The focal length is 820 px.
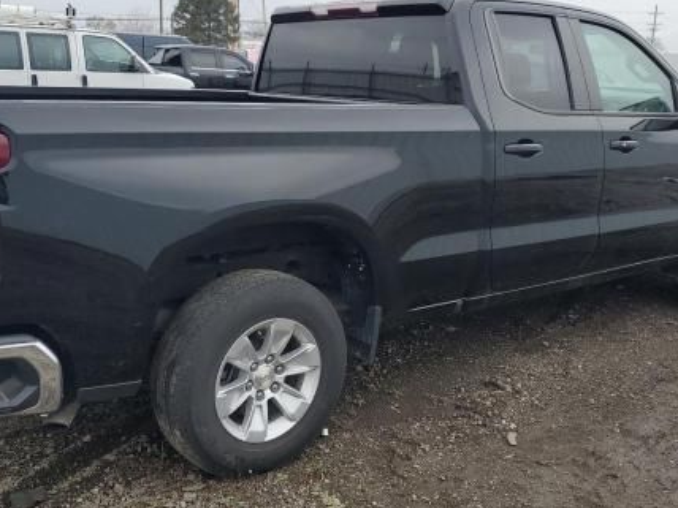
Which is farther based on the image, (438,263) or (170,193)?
(438,263)

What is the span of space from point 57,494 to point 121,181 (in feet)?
4.06

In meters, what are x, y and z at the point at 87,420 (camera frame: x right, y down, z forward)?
(-1.12, 0.74, 3.66)

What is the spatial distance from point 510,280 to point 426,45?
3.95 ft

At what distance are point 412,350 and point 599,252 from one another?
114cm

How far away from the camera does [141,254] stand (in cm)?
274

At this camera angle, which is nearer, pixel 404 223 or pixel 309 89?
pixel 404 223

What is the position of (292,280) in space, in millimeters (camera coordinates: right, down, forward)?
(-179, 102, 3135)

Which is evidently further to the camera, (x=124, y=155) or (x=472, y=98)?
(x=472, y=98)

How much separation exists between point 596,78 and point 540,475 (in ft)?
7.11

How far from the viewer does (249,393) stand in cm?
312

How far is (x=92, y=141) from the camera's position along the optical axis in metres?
2.61

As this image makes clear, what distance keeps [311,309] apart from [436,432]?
0.92 metres

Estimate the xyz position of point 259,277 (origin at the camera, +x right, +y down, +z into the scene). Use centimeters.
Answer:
(-30, 9, 306)

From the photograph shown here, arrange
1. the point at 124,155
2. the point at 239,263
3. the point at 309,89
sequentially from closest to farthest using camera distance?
the point at 124,155 < the point at 239,263 < the point at 309,89

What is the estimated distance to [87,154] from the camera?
2601mm

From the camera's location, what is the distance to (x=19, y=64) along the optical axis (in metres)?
12.4

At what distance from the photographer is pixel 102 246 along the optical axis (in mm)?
2662

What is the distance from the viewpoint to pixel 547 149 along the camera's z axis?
3.95 meters

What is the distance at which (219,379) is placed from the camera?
298 centimetres

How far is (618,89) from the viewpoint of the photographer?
177 inches

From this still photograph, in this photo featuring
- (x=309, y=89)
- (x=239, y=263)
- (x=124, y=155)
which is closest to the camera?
(x=124, y=155)

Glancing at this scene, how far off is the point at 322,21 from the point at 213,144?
5.80 feet
